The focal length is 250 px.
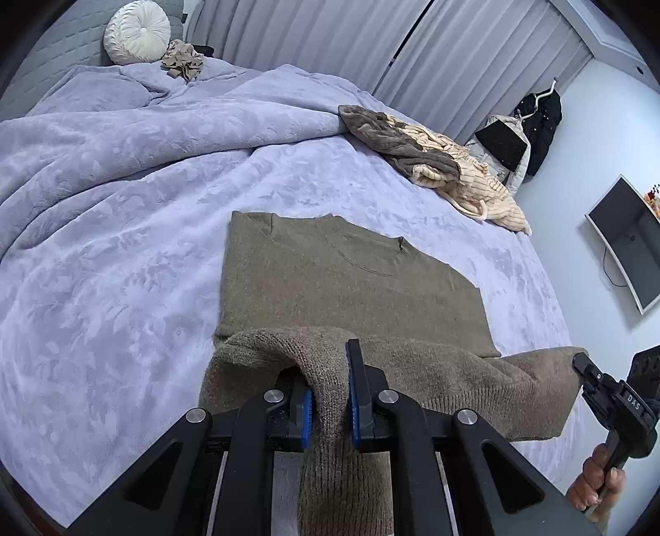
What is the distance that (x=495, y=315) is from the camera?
17.42 inches

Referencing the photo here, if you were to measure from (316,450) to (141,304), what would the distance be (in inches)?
9.38

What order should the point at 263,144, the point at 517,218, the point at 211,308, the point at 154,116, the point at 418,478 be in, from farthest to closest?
the point at 517,218 → the point at 263,144 → the point at 154,116 → the point at 211,308 → the point at 418,478

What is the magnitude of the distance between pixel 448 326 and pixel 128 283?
0.440 m

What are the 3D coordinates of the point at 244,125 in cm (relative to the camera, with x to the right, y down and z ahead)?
(-16.8, -29.8, 40.4)

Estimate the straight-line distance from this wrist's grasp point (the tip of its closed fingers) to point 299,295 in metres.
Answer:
0.172

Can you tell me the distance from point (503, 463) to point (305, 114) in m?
0.671

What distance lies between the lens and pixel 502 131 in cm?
135.3

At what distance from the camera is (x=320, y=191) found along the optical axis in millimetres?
442

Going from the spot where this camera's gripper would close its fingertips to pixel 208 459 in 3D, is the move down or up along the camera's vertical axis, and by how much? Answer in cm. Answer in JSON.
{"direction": "down", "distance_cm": 1.9}

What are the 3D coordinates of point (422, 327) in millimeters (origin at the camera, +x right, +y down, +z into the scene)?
(130, 68, 346)

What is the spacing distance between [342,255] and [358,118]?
476 millimetres

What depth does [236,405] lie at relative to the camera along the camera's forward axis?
0.361 ft

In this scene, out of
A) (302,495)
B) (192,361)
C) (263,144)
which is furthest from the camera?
(263,144)

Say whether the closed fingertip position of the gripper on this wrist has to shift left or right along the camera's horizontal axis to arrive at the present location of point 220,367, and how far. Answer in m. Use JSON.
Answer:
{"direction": "left", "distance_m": 0.054}

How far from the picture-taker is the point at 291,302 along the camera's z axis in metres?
0.287

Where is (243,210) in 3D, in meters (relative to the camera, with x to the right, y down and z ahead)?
(-0.130, -0.104, 0.349)

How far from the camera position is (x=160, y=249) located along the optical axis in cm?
25.5

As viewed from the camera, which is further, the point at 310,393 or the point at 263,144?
the point at 263,144

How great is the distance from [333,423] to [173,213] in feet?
1.107

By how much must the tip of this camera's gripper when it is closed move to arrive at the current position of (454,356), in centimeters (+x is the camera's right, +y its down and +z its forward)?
(8.9, 2.0, 3.2)

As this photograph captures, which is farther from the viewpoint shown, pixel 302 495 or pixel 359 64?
pixel 359 64

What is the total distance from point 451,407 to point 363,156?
26.01 inches

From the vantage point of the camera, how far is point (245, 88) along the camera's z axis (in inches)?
23.75

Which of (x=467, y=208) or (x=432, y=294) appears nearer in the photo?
(x=432, y=294)

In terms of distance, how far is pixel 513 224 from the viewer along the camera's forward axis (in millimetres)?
758

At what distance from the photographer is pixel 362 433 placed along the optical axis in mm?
66
